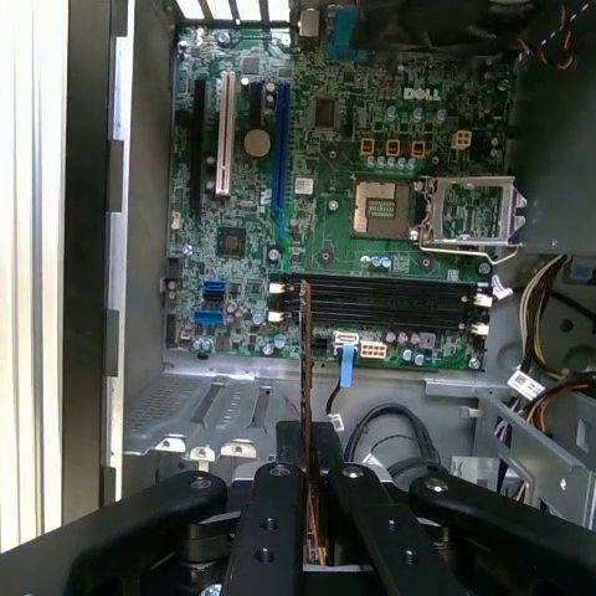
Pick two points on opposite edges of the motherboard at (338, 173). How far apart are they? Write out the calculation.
Real size ≈ 22.6 cm
Edges: (328, 359), (346, 45)
Size in pixels = √((346 - 328)² + (359 - 45)²) = 315 px
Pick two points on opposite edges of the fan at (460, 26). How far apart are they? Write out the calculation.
Real size ≈ 9.2 cm
Edges: (355, 26), (528, 26)
Size in pixels = 528 - 355 = 173 px
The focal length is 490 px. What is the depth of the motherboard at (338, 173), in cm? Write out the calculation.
Depth = focal length · real size / size in pixels = 490 · 22.6 / 315 = 35.2 cm
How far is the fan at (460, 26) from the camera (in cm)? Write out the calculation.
Depth = focal length · real size / size in pixels = 490 · 9.2 / 173 = 26.1 cm
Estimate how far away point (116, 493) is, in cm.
24.1
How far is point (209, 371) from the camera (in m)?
0.395
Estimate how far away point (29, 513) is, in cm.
42.1
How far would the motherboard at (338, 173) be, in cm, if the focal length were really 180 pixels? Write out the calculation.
Depth = focal length · real size / size in pixels = 180 · 22.6 / 315 = 12.9 cm
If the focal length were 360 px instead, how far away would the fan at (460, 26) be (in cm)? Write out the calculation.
Depth = focal length · real size / size in pixels = 360 · 9.2 / 173 = 19.1 cm
